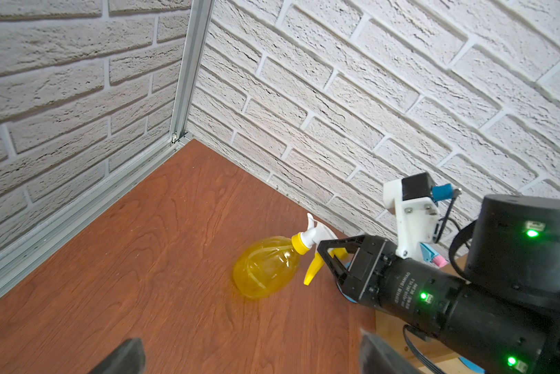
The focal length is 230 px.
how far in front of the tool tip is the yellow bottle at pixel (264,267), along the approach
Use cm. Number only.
24

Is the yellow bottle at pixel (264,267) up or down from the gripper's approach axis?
down

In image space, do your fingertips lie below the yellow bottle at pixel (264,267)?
yes

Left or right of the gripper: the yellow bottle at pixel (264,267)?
right

